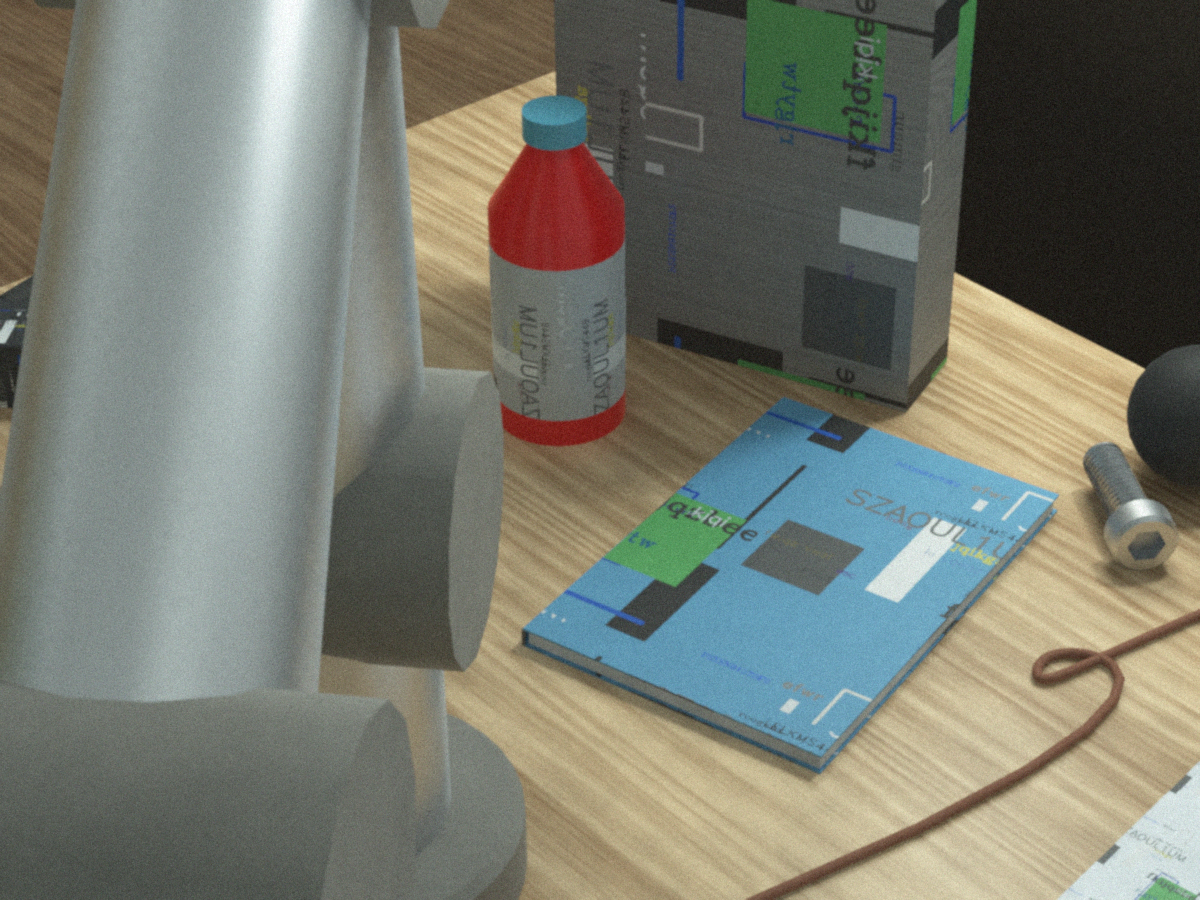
Input: Which sits further from the lens, the spot at pixel (485, 179) or the spot at pixel (674, 497)?
Output: The spot at pixel (485, 179)
Input: Which sits further from the lens, the book located at (794, 581) or the spot at pixel (68, 613)?
Output: The book located at (794, 581)
Input: Which sits further from the lens, the spot at pixel (561, 890) or the bottle located at (557, 284)?
Output: The bottle located at (557, 284)
Input: distance from camera to the bolt located at (1129, 511)?
Output: ~111.5 centimetres
